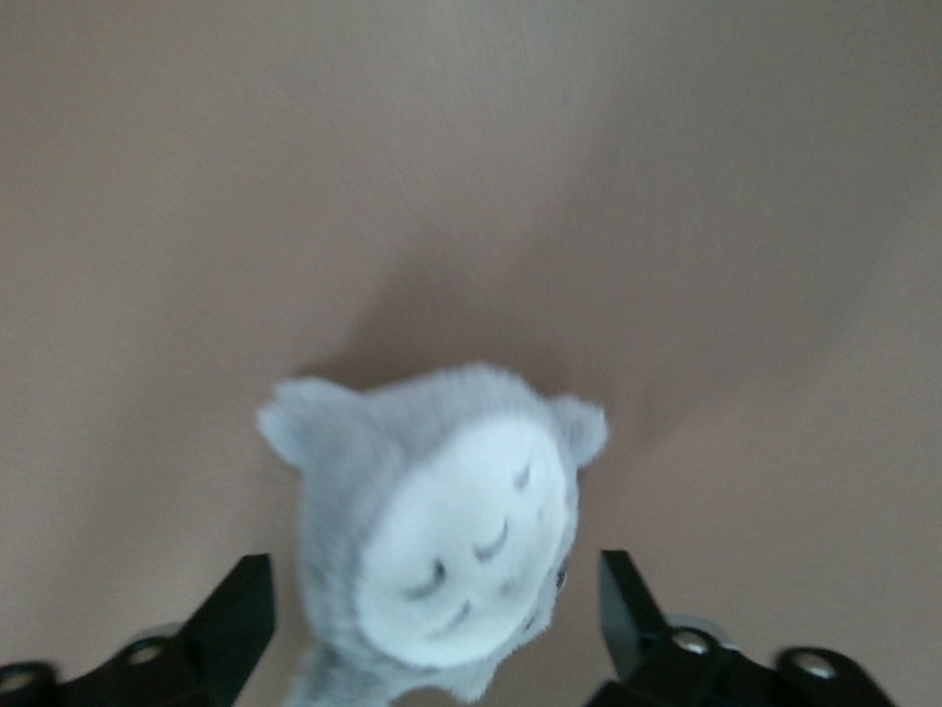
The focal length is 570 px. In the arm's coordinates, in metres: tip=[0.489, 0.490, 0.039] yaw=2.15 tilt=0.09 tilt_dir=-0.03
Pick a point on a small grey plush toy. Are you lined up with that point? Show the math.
Small grey plush toy: pixel (439, 504)
Spot straight below the gripper: (436, 563)
Error right in the picture: about 0.003 m
Error up in the picture: about 0.027 m
Picture right, in the arm's axes = (cos(yaw), sin(yaw)) = (cos(2.15), sin(2.15)) = (-0.547, 0.837)
Picture up, in the arm's axes = (-sin(yaw), cos(yaw)) = (-0.837, -0.547)
Move = error right * picture right + error up * picture up = 0.003 * (-0.547, 0.837) + 0.027 * (-0.837, -0.547) = (-0.024, -0.012) m
Target = tip + move = (0.489, 0.490) + (-0.024, -0.012) = (0.465, 0.478) m
Distance to move = sqrt((-0.024)^2 + (-0.012)^2) = 0.027 m
Lined up (within 0.02 m)? 0.027 >= 0.02, so no
